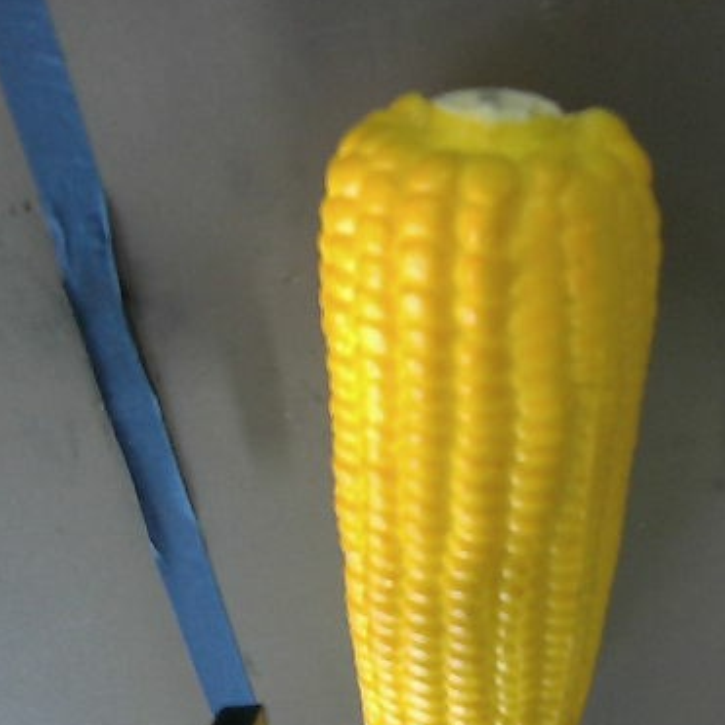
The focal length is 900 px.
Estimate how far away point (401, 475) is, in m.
0.134
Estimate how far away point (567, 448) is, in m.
0.132
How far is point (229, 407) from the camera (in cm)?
16.9
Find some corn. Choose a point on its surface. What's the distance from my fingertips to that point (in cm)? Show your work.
Where the fingertips would meet: at (536, 722), depth ~ 16.0 cm
Corn: at (489, 243), depth ~ 11.7 cm
Ahead = object depth - fingertip depth = 11.7 - 16.0 = -4.3 cm
Right of the fingertips ~ -0.9 cm
Down from the fingertips ~ -7.8 cm
Distance = sqrt(ahead**2 + right**2 + down**2) = sqrt((-4.3)**2 + (-0.9)**2 + (-7.8)**2) = 9.0 cm
